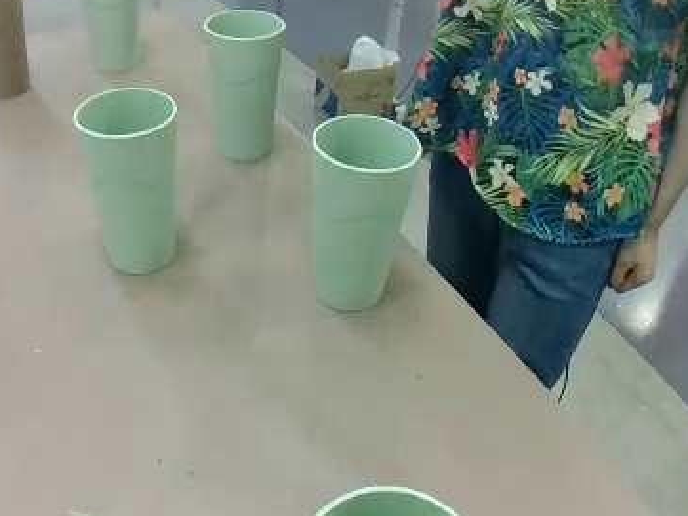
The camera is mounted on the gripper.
Operator: With x growing to the right, is centre_x minus the mint cup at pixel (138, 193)'s x less than zero?
Robot: no
Operator: In a per-half count of items, which half's total, right or left, does the mint cup add to?
Robot: left
